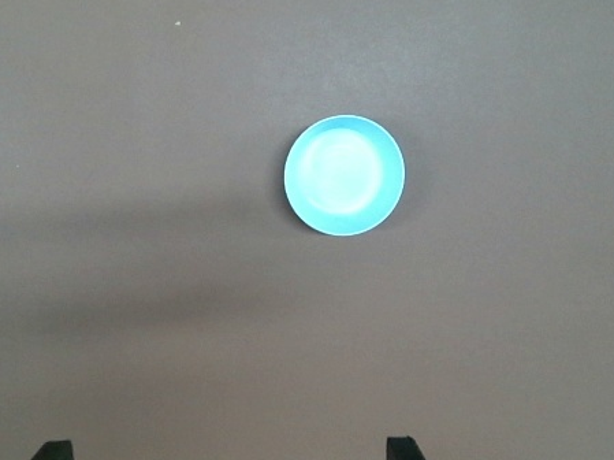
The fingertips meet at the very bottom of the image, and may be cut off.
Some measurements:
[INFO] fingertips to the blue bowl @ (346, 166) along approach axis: 40.9 cm
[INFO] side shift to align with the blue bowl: right: 10.0 cm
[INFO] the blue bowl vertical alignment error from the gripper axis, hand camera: up: 10.6 cm
